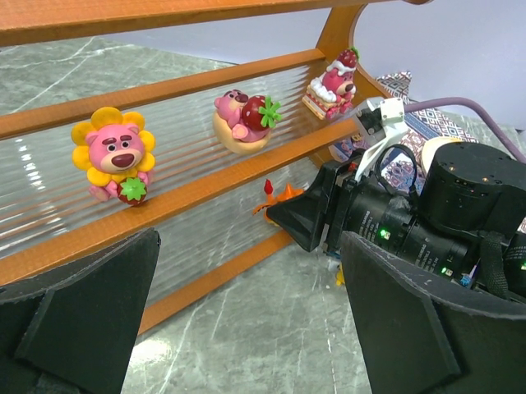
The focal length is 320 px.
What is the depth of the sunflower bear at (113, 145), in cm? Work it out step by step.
Real span ≈ 6.3 cm
Edge pixels: (112, 107), (115, 196)
Span in the image = √((115 - 112)² + (196 - 107)²) = 89 px
Depth = focal length × real span / span in the image = 320 × 6.3 / 89 = 22.7 cm
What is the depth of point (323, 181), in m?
0.31
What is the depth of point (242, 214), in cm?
45.5
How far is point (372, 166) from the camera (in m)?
0.32
